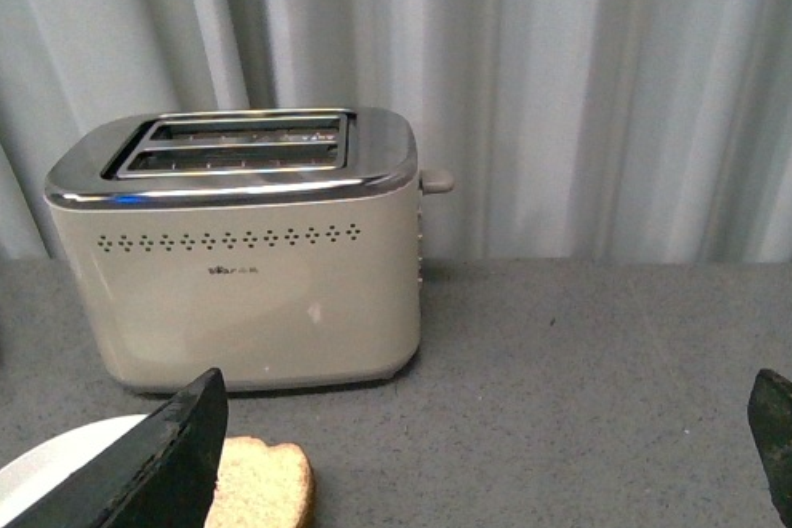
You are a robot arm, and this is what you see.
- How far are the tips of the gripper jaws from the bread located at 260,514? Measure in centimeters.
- approx. 31.2 cm
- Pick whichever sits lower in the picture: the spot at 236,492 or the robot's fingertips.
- the spot at 236,492
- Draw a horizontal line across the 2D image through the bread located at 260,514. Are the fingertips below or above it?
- above
